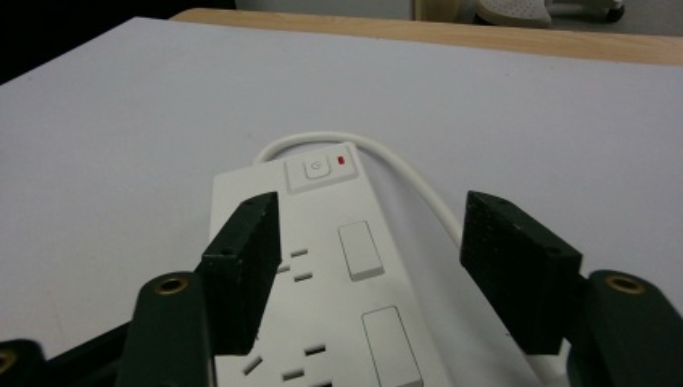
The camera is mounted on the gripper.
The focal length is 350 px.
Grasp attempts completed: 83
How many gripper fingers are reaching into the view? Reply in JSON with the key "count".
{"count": 2}
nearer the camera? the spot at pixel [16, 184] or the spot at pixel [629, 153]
the spot at pixel [629, 153]
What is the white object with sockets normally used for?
It is used to plug several electrical devices into one outlet.
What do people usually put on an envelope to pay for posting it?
A postage stamp
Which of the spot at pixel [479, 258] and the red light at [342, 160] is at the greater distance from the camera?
the red light at [342, 160]
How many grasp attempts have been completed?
83 grasp attempts have been completed.
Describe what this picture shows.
A white power strip with its cord lies on a pale tabletop, between the two dark fingers of a gripper.
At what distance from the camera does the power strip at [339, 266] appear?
148 mm
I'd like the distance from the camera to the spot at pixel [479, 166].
210 mm
